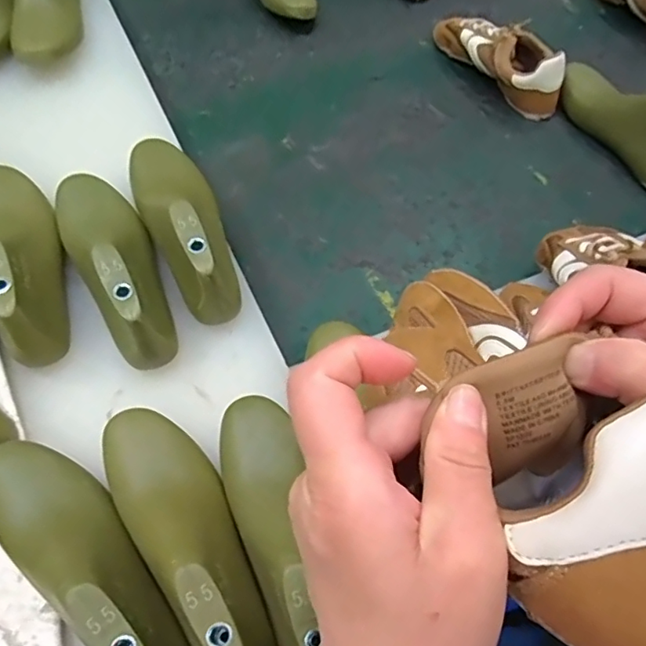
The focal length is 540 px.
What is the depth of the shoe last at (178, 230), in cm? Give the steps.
Edge pixels: (144, 139), (234, 318)
Real span ~ 19.3 cm
Span in pixels = sqrt((234 - 144)**2 + (318 - 139)**2) = 200 px
Depth = focal length * real span / span in pixels = 540 * 19.3 / 200 = 52.1 cm
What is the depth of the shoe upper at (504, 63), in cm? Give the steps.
Edge pixels: (437, 22), (555, 111)
Real span ~ 20.4 cm
Span in pixels = sqrt((555 - 437)**2 + (111 - 22)**2) = 148 px
Depth = focal length * real span / span in pixels = 540 * 20.4 / 148 = 74.4 cm
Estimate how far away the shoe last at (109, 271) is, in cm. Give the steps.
Edge pixels: (71, 174), (170, 361)
Real span ~ 19.5 cm
Span in pixels = sqrt((170 - 71)**2 + (361 - 174)**2) = 212 px
Depth = focal length * real span / span in pixels = 540 * 19.5 / 212 = 49.7 cm
